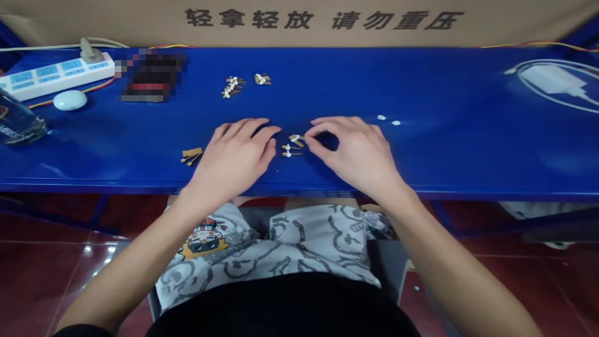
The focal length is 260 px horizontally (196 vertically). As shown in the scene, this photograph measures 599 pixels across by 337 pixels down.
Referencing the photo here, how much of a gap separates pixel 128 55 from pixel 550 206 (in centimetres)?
152.7

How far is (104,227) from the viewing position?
0.910 m

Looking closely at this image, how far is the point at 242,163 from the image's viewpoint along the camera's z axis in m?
0.310

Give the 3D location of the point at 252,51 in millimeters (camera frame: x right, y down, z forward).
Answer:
(-95, -332, 514)

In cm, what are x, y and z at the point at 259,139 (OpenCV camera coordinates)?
(-5.0, -4.7, 32.9)

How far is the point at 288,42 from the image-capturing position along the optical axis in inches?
19.45

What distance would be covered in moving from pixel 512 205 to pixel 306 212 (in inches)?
43.11

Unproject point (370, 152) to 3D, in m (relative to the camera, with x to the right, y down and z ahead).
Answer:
(0.077, -0.026, 0.323)

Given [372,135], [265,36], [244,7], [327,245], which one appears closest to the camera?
[372,135]

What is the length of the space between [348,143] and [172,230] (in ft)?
0.779

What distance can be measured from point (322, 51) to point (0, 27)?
0.643 m

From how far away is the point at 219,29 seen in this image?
0.428 m

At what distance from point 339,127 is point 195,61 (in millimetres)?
358

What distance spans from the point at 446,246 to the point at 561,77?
458 mm

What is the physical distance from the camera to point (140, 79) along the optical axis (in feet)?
1.249

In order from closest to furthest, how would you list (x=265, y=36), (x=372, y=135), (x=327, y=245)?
(x=372, y=135), (x=265, y=36), (x=327, y=245)

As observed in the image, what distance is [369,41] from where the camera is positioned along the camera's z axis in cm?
52.7

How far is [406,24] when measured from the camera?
484 mm

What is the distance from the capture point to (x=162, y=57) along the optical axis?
0.406 m

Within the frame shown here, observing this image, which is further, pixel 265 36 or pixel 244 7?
pixel 265 36

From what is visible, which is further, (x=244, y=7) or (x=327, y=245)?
(x=327, y=245)

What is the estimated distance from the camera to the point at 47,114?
355 millimetres

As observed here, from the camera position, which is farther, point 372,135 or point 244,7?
point 244,7
